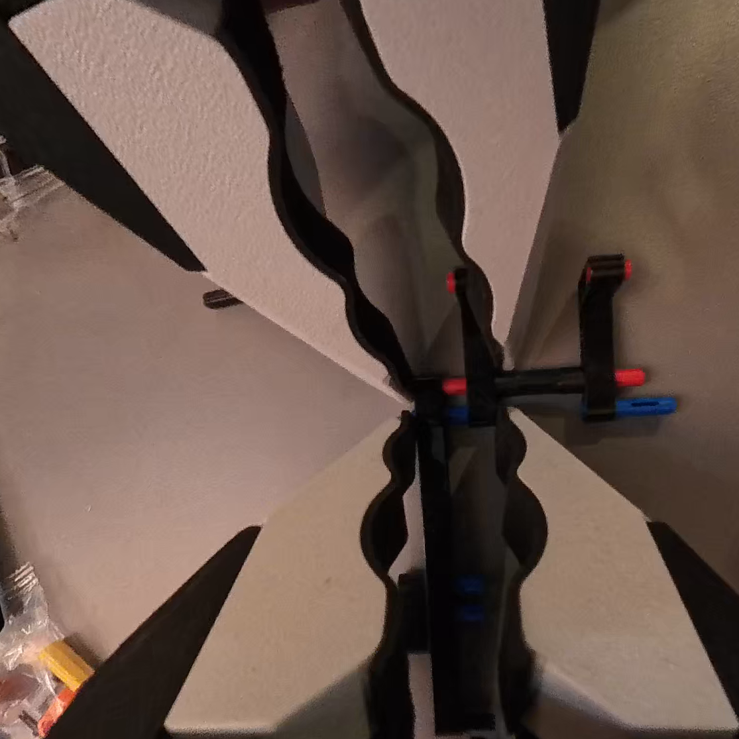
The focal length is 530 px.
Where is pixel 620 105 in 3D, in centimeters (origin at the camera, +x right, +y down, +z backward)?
(7.0, -7.1, -15.5)

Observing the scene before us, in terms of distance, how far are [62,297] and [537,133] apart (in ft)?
0.504

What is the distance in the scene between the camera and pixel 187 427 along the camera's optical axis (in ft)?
0.568

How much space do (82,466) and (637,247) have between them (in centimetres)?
17.8

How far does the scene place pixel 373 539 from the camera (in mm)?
93

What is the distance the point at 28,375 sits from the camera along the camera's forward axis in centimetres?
18.8

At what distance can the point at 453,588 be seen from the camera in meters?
0.143

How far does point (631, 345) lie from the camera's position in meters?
0.144

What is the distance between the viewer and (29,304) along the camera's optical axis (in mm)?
191

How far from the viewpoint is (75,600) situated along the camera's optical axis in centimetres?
17.4

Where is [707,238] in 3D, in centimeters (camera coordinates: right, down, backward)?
(9.3, -3.5, -14.3)

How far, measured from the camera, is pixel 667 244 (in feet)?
0.478

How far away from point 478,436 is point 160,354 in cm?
10.0

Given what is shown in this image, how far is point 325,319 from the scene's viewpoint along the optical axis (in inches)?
4.72

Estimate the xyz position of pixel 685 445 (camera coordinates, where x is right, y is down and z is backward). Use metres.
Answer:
(0.088, 0.021, -0.136)
